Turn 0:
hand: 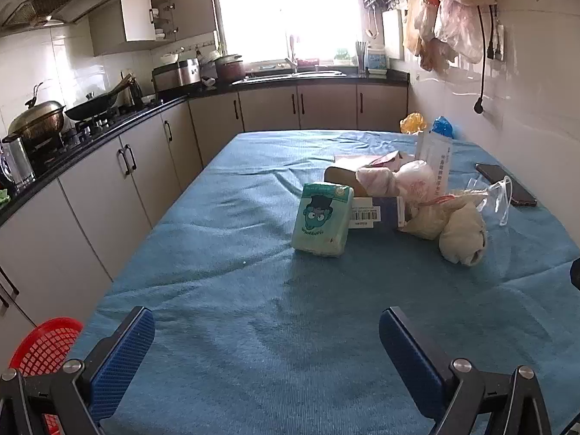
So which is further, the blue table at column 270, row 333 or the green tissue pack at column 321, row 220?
The green tissue pack.
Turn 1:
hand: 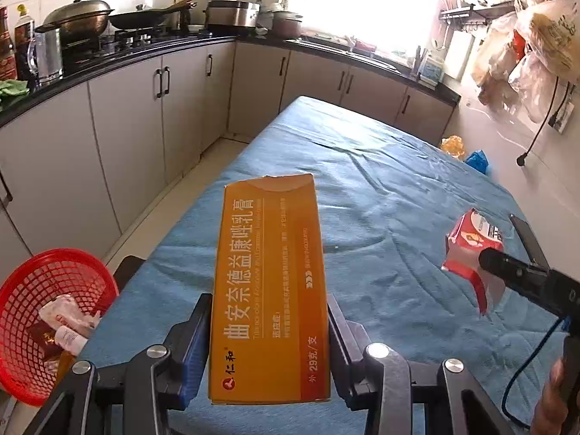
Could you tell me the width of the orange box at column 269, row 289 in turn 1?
4.6 centimeters.
